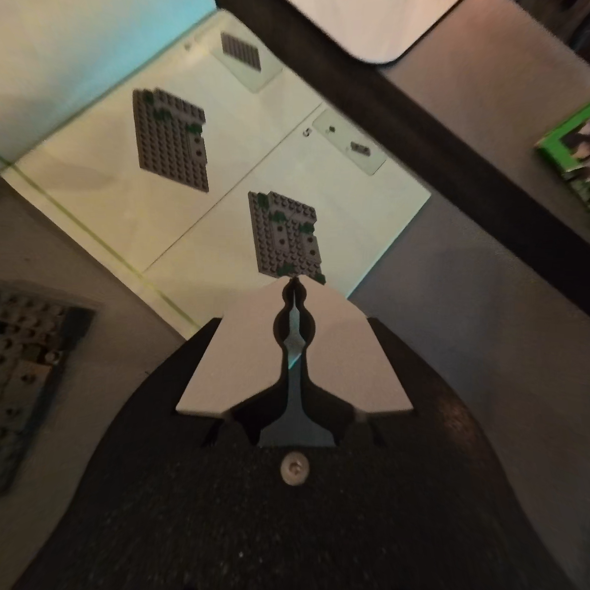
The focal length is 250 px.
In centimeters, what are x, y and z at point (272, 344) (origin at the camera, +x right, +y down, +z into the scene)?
(-0.8, 1.7, 8.4)

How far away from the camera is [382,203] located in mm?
168

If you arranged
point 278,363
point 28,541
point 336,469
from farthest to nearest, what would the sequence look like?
point 28,541 → point 278,363 → point 336,469

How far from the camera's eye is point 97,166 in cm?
14.7

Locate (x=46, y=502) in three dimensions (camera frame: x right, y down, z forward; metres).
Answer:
(-0.124, 0.103, 0.123)

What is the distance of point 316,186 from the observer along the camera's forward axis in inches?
6.43

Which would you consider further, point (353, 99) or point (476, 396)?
point (353, 99)

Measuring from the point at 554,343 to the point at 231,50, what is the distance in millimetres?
295

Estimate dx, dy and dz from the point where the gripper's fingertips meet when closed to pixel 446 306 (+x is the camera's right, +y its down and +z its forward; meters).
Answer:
(0.100, 0.016, 0.019)

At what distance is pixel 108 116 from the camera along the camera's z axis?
152 mm

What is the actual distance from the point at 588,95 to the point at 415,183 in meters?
0.18

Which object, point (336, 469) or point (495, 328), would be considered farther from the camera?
point (495, 328)

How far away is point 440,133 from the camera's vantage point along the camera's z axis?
18.4 centimetres

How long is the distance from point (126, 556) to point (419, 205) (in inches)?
7.91

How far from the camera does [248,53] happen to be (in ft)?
0.56

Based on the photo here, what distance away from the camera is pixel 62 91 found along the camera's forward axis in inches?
5.66

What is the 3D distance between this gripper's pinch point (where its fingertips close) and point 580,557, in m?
0.24

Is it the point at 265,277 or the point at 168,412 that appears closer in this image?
the point at 168,412

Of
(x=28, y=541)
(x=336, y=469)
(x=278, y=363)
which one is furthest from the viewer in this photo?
(x=28, y=541)

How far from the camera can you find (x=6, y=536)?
11.9 cm

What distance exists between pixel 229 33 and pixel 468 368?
0.904ft

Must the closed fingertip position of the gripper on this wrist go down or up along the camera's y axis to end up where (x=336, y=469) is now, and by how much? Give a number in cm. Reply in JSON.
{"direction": "down", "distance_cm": 4.3}

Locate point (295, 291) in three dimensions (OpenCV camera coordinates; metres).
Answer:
(0.000, -0.002, 0.123)

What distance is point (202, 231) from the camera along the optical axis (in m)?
0.15

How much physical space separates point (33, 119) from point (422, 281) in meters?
0.25

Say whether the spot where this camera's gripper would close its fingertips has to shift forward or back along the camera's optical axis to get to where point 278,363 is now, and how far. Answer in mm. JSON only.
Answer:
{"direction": "back", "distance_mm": 67}

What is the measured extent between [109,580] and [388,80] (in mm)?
271
